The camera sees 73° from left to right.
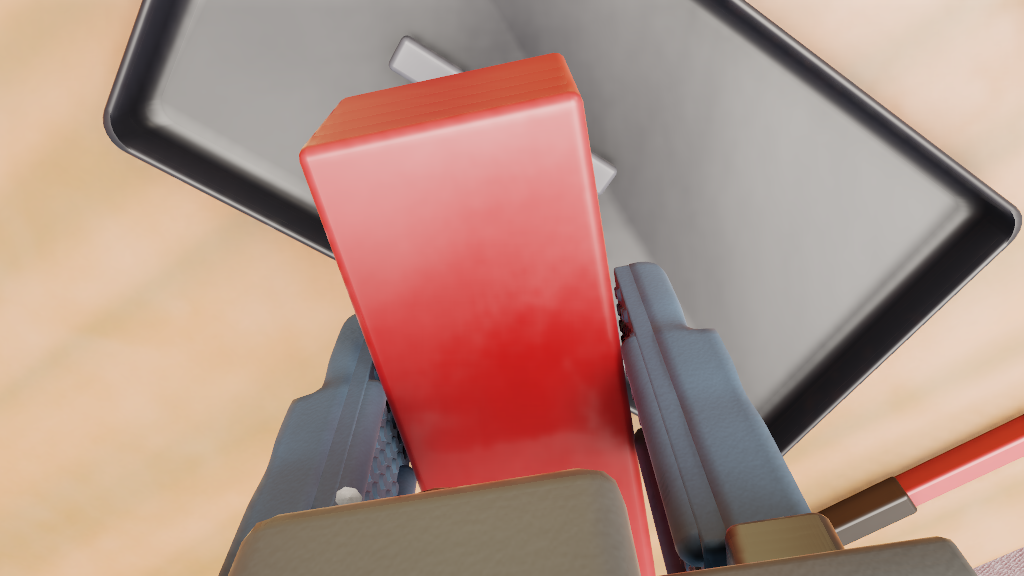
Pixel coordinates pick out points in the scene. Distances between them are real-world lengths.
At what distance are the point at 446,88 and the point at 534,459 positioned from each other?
73 mm

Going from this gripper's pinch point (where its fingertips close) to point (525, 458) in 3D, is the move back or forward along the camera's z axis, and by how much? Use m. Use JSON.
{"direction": "back", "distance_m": 0.022}

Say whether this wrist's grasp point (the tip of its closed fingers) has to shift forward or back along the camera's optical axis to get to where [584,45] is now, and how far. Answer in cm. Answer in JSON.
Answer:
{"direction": "forward", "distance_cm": 6.7}

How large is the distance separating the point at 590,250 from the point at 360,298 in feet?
0.13

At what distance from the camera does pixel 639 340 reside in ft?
0.41

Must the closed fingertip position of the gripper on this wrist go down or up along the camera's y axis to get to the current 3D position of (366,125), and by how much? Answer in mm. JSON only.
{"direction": "up", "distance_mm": 38}

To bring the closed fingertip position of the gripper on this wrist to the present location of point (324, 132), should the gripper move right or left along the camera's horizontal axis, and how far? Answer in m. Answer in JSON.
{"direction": "left", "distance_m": 0.030}

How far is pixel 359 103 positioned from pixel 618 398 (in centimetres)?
7.3

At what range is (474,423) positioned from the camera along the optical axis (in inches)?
5.17

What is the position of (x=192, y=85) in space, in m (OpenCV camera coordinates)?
(-0.107, -0.068, 0.229)

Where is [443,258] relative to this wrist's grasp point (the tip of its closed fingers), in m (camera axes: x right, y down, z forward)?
(-0.011, -0.016, -0.043)

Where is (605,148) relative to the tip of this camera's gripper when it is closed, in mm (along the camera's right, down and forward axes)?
(33, -61, 84)

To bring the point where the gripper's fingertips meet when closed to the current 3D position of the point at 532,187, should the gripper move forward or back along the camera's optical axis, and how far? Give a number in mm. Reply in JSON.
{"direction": "back", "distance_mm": 49}

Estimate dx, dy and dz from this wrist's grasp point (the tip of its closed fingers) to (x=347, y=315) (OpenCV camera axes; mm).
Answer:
(-66, 0, 119)

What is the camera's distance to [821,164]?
246 mm

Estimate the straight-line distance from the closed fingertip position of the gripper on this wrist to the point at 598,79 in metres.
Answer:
0.11

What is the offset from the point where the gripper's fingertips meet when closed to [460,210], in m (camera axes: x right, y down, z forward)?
(-0.008, -0.024, -0.048)

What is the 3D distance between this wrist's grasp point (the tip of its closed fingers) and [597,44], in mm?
117

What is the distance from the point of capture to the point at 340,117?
11.9 centimetres

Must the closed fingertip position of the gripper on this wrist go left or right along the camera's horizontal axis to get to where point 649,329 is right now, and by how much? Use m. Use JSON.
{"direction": "right", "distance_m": 0.025}
